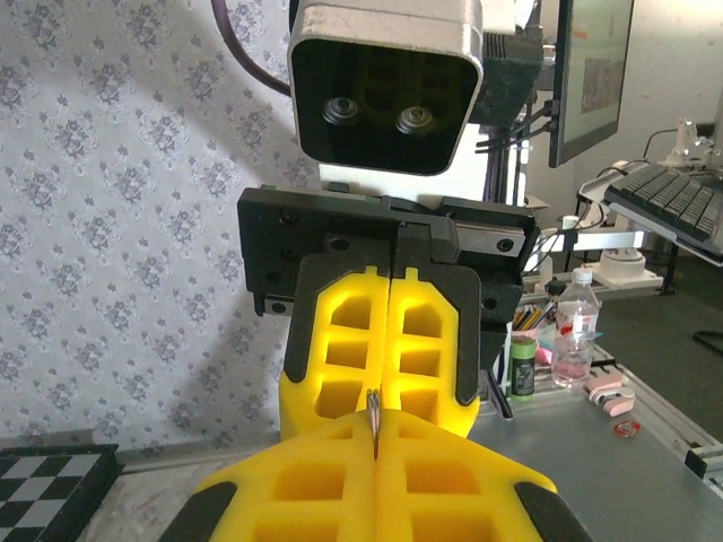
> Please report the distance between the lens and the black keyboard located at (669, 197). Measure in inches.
22.6
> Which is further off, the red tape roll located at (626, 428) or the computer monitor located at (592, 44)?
red tape roll
